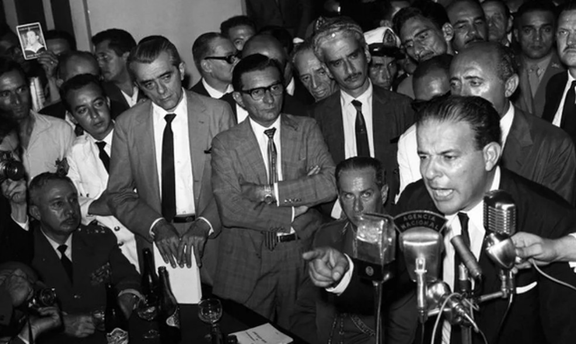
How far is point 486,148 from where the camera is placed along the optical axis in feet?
7.52

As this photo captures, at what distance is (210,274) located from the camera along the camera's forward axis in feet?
12.4

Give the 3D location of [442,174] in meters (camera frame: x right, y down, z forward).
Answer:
(0.53, 0.01, 2.24)

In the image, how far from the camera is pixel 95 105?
437cm

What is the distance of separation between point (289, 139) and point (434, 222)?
2.11 meters

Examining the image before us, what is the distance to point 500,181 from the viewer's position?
240 centimetres

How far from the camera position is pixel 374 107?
399 centimetres

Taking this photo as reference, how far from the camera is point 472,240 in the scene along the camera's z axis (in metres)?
2.38

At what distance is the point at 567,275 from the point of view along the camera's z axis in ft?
7.39

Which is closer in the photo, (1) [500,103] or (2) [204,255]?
(1) [500,103]

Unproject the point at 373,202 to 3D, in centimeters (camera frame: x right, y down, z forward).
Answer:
(45, 16, 342)

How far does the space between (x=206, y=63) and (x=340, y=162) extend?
6.18 ft

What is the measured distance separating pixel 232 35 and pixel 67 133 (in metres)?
2.19

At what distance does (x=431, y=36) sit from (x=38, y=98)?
3.69m

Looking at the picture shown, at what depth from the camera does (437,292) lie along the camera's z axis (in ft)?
5.39

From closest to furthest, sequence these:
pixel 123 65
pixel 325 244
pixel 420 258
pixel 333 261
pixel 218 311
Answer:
pixel 420 258
pixel 333 261
pixel 218 311
pixel 325 244
pixel 123 65

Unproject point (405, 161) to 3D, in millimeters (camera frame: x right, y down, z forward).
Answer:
(614, -57, 3393)

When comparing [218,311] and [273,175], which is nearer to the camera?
[218,311]

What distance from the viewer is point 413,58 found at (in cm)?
474

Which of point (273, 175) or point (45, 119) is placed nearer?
point (273, 175)

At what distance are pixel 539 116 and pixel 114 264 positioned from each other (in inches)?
119

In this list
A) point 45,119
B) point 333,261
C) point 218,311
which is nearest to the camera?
point 333,261

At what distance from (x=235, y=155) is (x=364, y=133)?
32.8 inches
